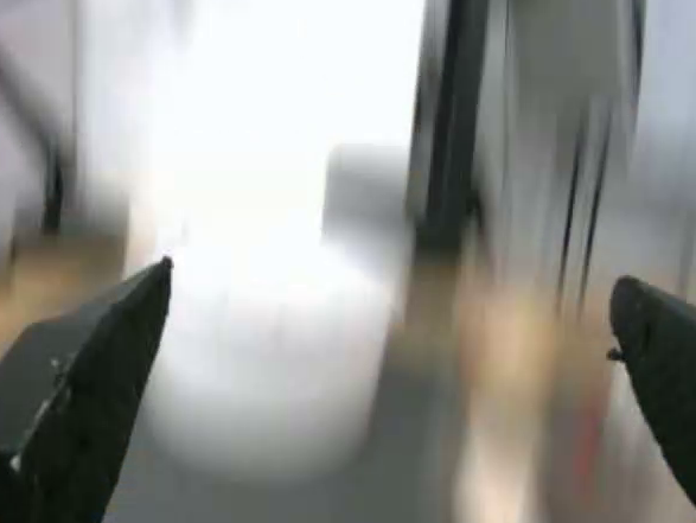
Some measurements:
Comparing the surface at (91,159) and the surface at (589,450), the smaller distance from the camera belongs to the surface at (589,450).
The surface at (352,478) has a depth from the camera of 0.366 metres.
The picture puts the surface at (302,303) at a depth of 0.390 metres.
The surface at (549,511) sits 0.356 metres from the camera.
Along the camera's viewing axis, the surface at (336,470) is 0.372 metres out.
In camera coordinates, the surface at (189,314) has a depth of 0.400 metres.
The surface at (549,511) and the surface at (302,303) sit about 0.187 metres from each other.
